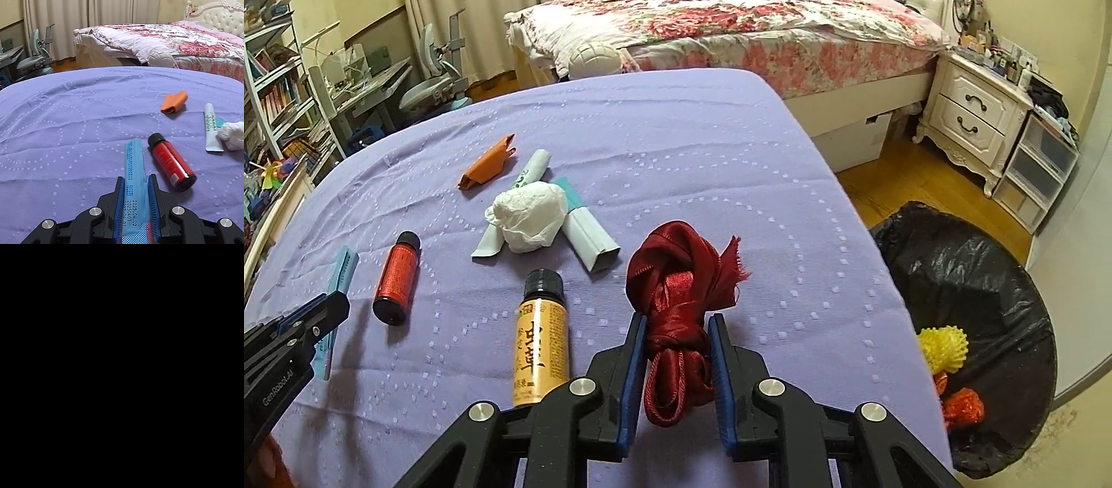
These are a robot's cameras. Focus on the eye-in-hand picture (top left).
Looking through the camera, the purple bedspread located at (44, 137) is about 8 in away.
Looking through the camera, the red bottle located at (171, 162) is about 6 in away.
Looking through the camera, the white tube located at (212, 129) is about 7 in away.
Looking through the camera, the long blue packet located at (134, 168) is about 5 in away.
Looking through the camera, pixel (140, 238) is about 3 in away.
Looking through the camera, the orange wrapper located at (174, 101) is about 9 in away.
